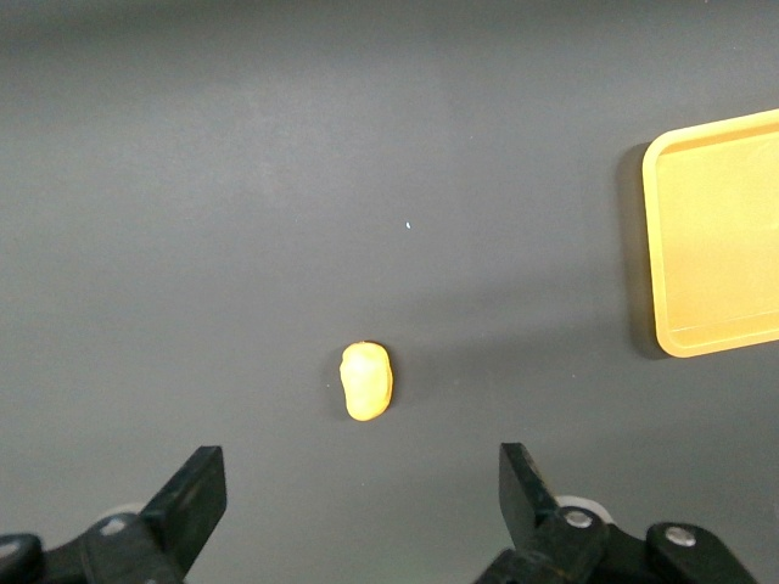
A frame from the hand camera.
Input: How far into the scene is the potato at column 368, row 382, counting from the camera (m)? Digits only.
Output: 0.534
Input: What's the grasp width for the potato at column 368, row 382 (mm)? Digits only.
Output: 62
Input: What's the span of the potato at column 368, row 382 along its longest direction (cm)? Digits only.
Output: 9.0
